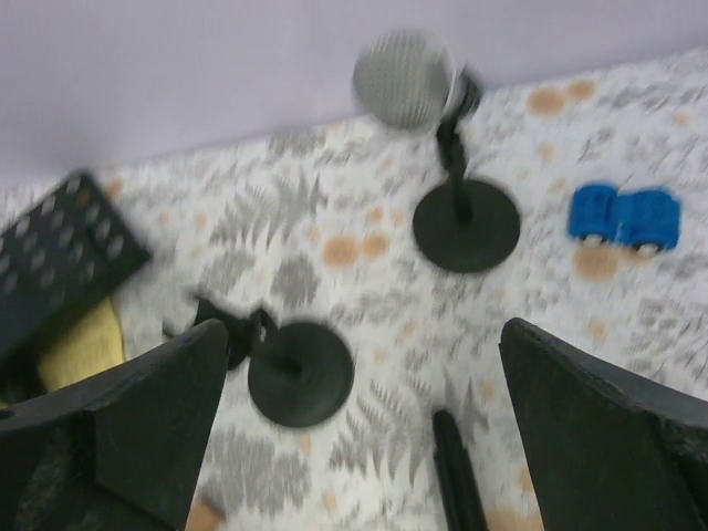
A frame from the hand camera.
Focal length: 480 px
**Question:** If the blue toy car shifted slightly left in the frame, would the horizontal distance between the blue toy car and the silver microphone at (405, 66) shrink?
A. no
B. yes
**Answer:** B

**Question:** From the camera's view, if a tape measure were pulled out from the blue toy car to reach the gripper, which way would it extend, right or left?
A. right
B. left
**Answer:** B

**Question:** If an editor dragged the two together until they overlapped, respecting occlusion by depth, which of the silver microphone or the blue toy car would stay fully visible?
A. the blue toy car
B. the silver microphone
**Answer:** B

